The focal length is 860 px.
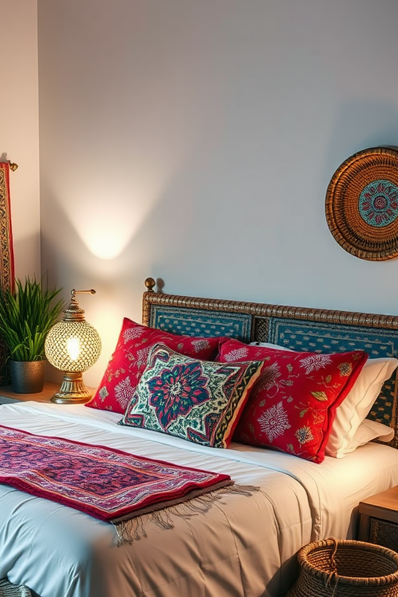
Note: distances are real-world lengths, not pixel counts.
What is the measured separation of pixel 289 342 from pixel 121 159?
4.70ft

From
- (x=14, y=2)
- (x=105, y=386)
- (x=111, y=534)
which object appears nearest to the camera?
(x=111, y=534)

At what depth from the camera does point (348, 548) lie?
2979mm

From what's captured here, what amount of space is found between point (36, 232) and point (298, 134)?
1843mm

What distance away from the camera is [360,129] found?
3680 mm

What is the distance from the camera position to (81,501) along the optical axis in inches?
99.7

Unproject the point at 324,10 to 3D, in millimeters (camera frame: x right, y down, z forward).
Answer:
(536, -1232, 3751)

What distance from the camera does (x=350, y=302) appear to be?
3757 mm

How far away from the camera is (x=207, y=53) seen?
4.17 meters

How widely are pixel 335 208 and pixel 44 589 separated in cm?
210

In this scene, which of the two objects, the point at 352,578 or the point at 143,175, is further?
the point at 143,175

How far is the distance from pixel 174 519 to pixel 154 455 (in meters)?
0.68

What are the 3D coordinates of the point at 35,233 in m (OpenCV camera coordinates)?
(-0.96, -0.38, 5.02)

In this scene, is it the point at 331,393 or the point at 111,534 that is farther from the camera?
the point at 331,393

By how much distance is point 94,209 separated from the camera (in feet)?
15.5

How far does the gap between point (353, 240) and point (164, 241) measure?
111 centimetres

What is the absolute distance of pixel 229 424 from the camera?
3.34m

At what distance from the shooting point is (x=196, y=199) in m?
4.27

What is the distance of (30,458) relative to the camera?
300 centimetres

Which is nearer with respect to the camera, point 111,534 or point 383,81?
point 111,534

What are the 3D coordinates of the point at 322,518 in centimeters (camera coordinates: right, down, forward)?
(43, 77, 302)

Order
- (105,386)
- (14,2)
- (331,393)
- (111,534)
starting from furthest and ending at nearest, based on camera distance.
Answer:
(14,2), (105,386), (331,393), (111,534)

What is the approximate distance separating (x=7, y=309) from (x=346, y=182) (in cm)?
206
